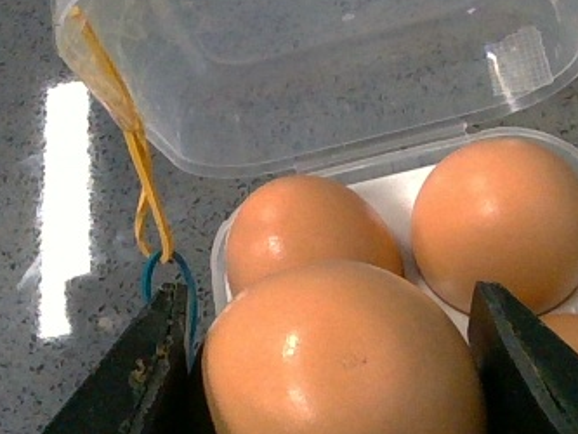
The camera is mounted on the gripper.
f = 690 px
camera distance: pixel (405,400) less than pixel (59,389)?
yes
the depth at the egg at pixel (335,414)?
About 8.3 cm from the camera.
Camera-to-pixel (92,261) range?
23.2 cm from the camera.
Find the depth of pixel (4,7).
Looks like 30.8 cm.
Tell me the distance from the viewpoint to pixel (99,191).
About 24.5 cm.
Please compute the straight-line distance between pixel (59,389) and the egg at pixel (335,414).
Approximately 15.4 cm.
